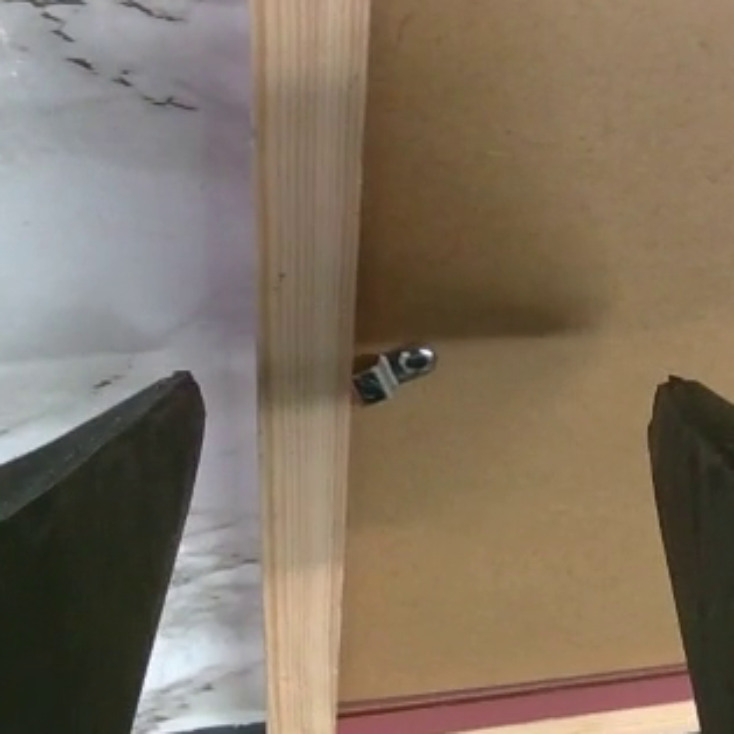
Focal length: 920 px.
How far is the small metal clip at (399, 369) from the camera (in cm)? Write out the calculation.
True span ≈ 1.6 cm
Opposite edges: (353, 385), (437, 357)
Span in the image = √((437 - 353)² + (385 - 357)²) = 89 px
Depth = focal length · true span / span in the image = 920 · 1.6 / 89 = 16.5 cm
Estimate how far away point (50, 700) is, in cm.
9.4
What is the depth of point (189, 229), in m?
0.152
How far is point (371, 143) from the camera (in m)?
0.147
